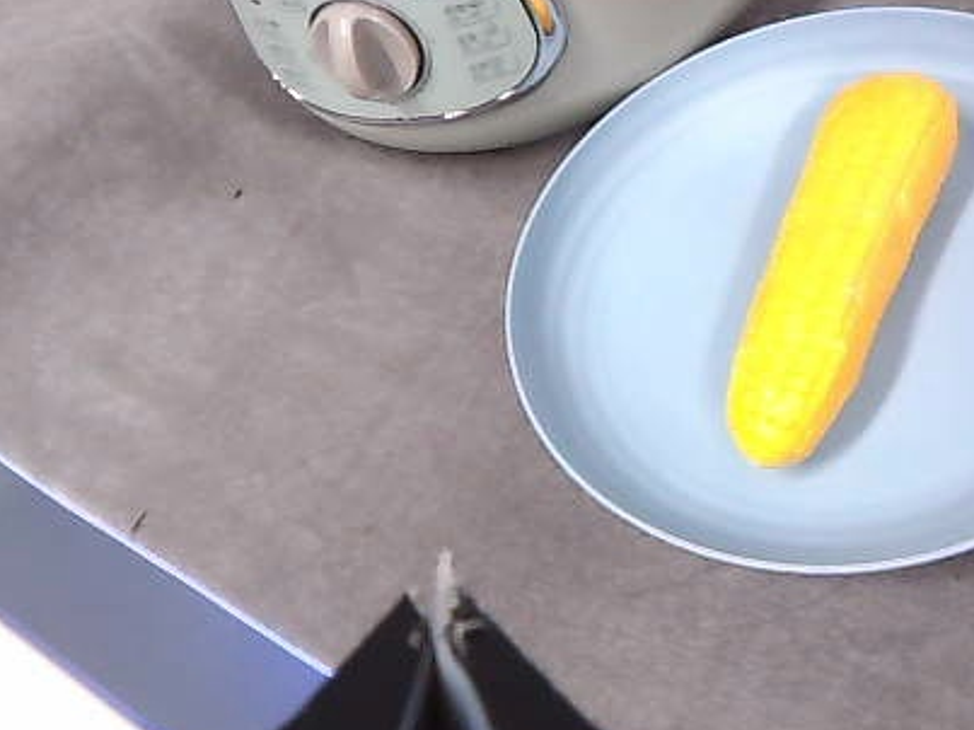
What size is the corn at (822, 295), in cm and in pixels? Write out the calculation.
True span ≈ 13.0 cm
Edge pixels: (756, 463), (912, 72)
Span in the image = √((912 − 756)² + (463 − 72)²) = 421 px
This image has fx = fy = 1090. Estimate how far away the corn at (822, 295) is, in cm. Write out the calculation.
Depth = focal length × true span ÷ span in the image = 1090 × 13.0 ÷ 421 = 33.7 cm
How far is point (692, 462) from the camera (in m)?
0.34
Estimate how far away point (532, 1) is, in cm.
34.5
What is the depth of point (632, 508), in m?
0.32
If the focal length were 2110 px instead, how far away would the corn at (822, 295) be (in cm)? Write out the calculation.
Depth = focal length × true span ÷ span in the image = 2110 × 13.0 ÷ 421 = 65.2 cm
